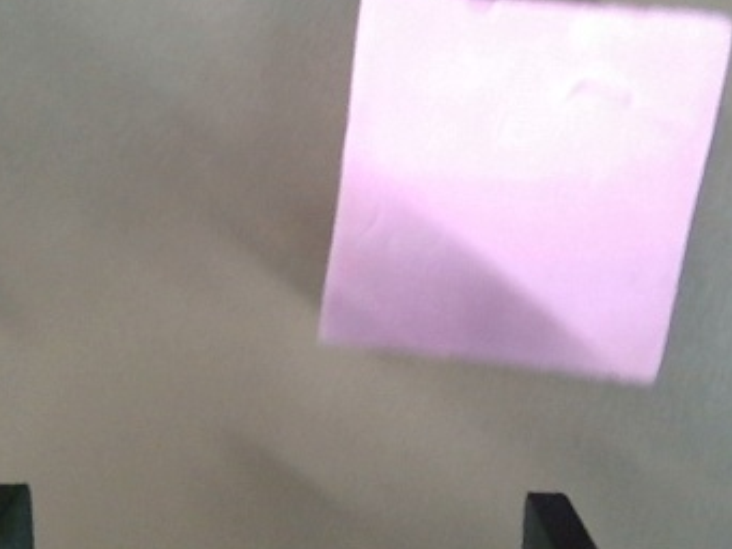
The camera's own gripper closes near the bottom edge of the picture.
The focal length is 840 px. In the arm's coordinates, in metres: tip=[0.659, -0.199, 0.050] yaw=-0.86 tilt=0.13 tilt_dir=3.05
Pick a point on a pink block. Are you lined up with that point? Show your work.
Pink block: at (528, 138)
Where the gripper would land: (311, 419)
Error right in the picture ≈ 0.045 m
Error up in the picture ≈ 0.077 m
Picture right, in the arm's axes = (cos(yaw), sin(yaw)) = (cos(-0.86), sin(-0.86)) = (0.652, -0.758)
Picture up, in the arm's axes = (-sin(yaw), cos(yaw)) = (0.758, 0.652)
Move = error right * picture right + error up * picture up = 0.045 * (0.652, -0.758) + 0.077 * (0.758, 0.652) = (0.088, 0.016) m
Goal = tip + move = (0.659, -0.199) + (0.088, 0.016) = (0.747, -0.183) m
Distance to move = sqrt(0.088^2 + 0.016^2) = 0.089 m
Lined up (within 0.02 m)? 0.089 >= 0.02, so no
